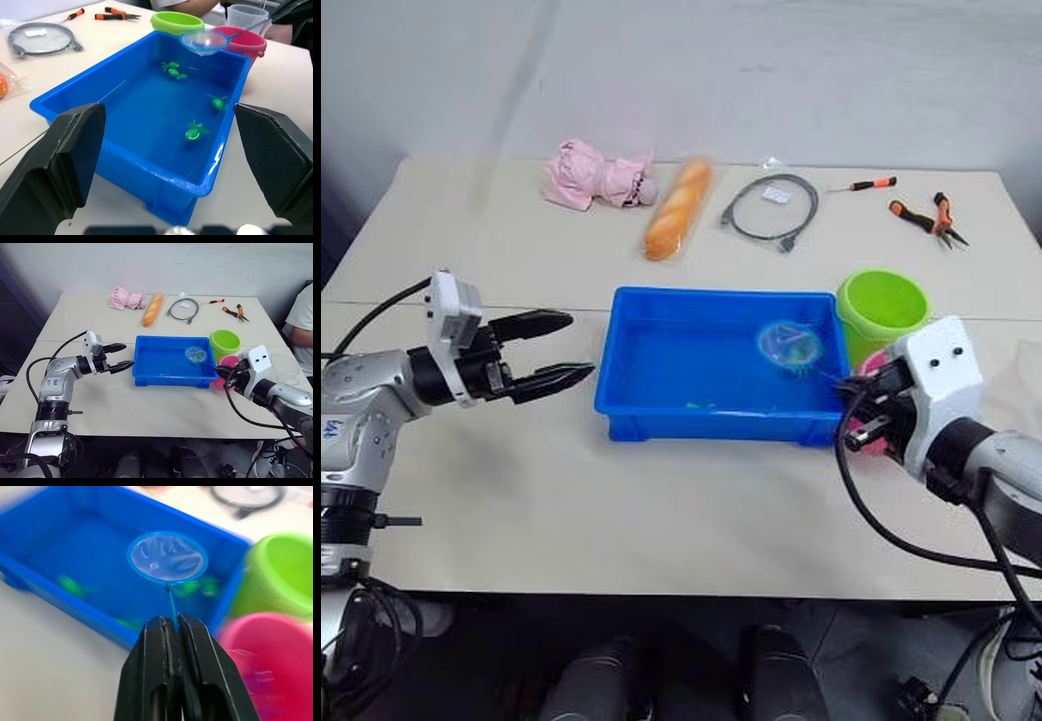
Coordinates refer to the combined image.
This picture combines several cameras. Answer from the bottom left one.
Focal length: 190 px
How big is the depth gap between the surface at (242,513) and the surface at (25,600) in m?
0.151 meters

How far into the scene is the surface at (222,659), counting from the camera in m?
0.061 meters

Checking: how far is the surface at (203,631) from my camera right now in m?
0.070 meters

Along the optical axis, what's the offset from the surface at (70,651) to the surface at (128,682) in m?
-0.172 meters

